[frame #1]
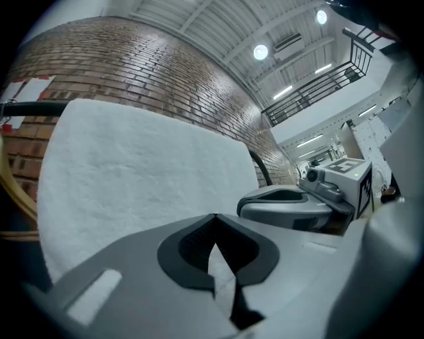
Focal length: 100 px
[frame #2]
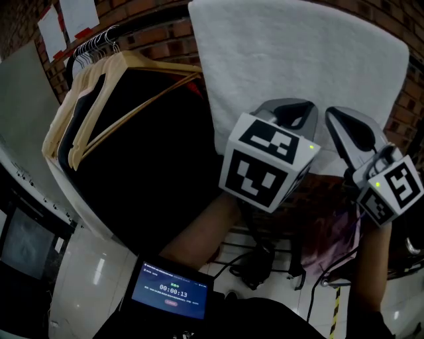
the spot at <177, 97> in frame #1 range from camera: 19.5 inches
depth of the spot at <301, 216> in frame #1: 2.6 inches
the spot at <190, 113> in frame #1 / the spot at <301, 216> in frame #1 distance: 24.2 inches
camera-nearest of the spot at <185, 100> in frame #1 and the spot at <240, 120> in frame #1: The spot at <185, 100> in frame #1
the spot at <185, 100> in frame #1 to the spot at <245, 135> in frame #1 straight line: 27.4 inches
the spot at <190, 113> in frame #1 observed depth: 20.7 inches
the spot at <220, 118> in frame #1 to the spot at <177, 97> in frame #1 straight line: 14.2 inches
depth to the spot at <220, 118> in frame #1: 29.4 inches
